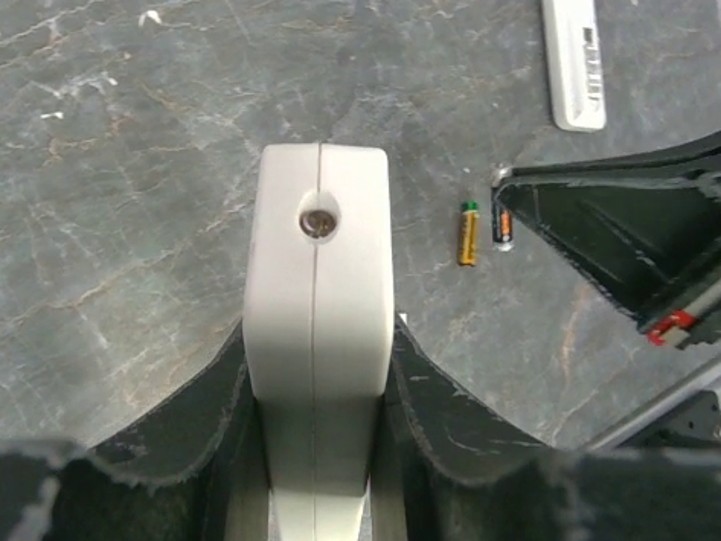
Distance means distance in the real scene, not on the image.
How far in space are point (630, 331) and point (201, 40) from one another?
398 millimetres

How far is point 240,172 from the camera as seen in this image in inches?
13.66

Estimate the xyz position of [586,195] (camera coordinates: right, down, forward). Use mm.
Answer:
(94, -32, 279)

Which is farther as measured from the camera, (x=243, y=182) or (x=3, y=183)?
(x=243, y=182)

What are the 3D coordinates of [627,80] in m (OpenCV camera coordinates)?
(0.224, -0.161, 0.555)

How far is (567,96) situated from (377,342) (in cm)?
44.1

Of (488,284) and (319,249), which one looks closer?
(319,249)

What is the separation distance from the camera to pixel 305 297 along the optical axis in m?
0.091

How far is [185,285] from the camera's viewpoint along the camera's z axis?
32.8cm

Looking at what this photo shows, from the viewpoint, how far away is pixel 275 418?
4.13 inches

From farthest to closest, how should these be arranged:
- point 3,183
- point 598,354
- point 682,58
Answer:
1. point 682,58
2. point 598,354
3. point 3,183

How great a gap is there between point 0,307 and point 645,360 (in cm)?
47.6

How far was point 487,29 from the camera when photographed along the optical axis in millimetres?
460

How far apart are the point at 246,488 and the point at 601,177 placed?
22.5 cm

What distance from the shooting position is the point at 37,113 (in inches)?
11.38

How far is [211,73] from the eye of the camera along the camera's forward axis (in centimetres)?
33.9

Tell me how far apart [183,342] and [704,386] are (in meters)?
0.473

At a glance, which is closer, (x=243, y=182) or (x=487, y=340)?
(x=243, y=182)

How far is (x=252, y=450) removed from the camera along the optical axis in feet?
0.330

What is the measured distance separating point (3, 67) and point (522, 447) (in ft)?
0.962

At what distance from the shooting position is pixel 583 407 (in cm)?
50.0

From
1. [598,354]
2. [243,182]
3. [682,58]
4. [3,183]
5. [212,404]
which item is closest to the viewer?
[212,404]

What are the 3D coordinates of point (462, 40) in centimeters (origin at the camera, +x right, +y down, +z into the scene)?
(6.9, -15.8, 44.6)
